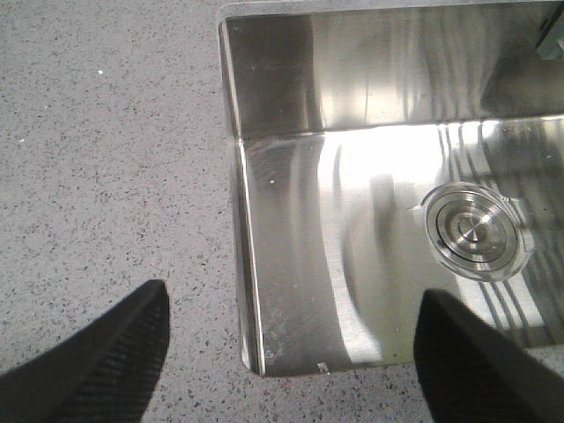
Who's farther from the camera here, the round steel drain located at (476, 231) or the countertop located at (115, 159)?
the round steel drain

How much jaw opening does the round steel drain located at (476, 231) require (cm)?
roughly 11.3 cm

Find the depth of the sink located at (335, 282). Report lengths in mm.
roughly 478 mm

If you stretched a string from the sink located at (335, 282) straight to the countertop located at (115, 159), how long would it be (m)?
roughly 0.272 m

